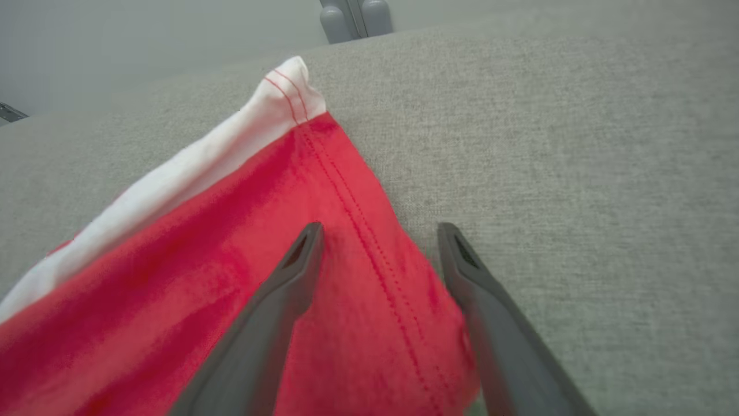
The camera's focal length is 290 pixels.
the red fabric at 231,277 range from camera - 11.6 cm.
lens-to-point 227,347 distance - 6.1 cm.
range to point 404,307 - 9.2 cm.
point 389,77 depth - 16.2 cm.
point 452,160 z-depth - 12.5 cm.
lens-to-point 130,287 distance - 11.1 cm.
